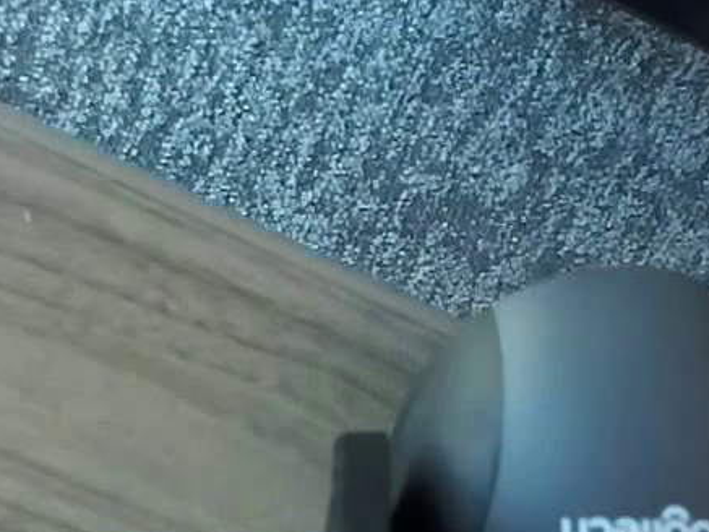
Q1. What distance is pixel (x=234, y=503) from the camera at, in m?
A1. Maybe 0.212 m.

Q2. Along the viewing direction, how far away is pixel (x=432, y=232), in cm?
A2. Approximately 93.9 cm.

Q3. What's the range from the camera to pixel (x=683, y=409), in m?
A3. Close to 0.161 m.

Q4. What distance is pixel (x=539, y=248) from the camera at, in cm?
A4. It's roughly 93.4 cm from the lens.

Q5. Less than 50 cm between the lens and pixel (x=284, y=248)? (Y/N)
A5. Y

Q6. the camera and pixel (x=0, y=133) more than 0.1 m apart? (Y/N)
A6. Y

